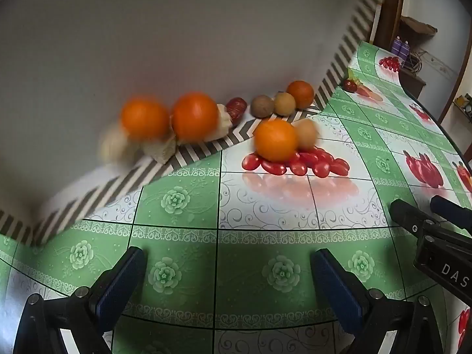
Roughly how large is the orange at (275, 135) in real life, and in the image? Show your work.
Actual span ≈ 3.3 cm
Edge pixels: (274, 119), (277, 162)
Apparent span = √((277 - 274)² + (162 - 119)²) = 43 px
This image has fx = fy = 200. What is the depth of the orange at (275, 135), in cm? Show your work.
Distance from the camera = focal length × actual span / apparent span = 200 × 3.3 / 43 = 15.3 cm
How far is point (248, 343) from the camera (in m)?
0.084
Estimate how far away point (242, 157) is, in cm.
15.9
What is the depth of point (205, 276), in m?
0.107
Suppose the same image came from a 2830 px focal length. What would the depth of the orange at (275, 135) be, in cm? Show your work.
Distance from the camera = focal length × actual span / apparent span = 2830 × 3.3 / 43 = 217.2 cm
